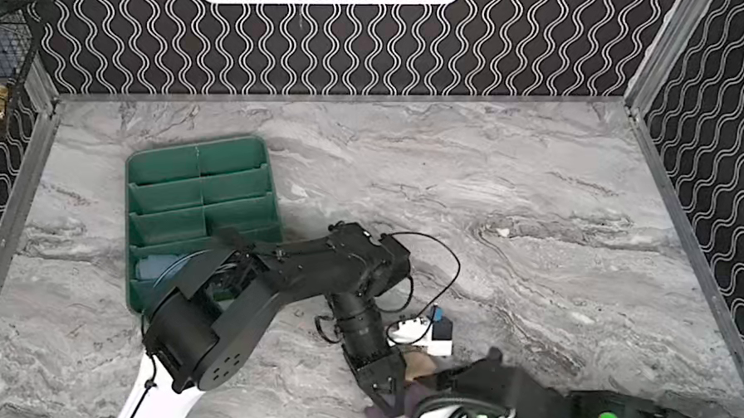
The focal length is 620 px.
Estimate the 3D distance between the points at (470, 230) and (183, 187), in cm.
48.4
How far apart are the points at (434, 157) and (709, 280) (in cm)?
49.9
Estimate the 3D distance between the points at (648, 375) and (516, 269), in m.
0.23
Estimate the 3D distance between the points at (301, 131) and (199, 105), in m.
0.21
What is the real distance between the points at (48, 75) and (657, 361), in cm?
116.8
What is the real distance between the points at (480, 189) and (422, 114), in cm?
19.6
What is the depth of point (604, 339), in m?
0.92
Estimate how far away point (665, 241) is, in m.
1.02
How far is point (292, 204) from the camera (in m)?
1.07
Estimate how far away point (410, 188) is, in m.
1.10
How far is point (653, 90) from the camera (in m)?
1.22
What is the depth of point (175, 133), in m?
1.18
